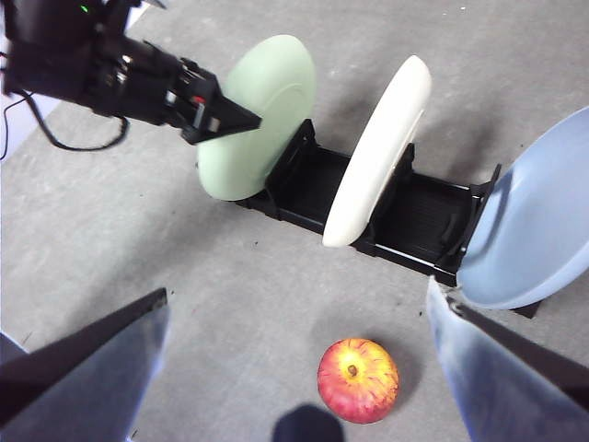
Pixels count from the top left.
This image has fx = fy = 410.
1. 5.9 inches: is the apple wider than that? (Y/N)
N.
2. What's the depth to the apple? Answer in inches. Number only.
14.3
